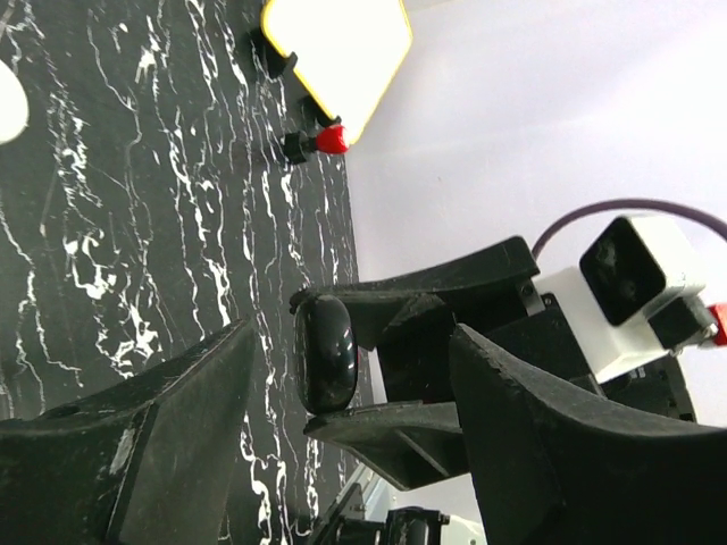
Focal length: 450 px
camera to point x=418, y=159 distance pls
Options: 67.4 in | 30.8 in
30.8 in
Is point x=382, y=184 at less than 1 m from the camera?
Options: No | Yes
Yes
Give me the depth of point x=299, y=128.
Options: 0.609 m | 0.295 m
0.609 m
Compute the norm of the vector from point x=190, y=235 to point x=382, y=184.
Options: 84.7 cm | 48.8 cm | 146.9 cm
48.8 cm
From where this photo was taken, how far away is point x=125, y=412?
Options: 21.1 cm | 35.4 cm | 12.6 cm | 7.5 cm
7.5 cm
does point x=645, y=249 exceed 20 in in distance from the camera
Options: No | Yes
No
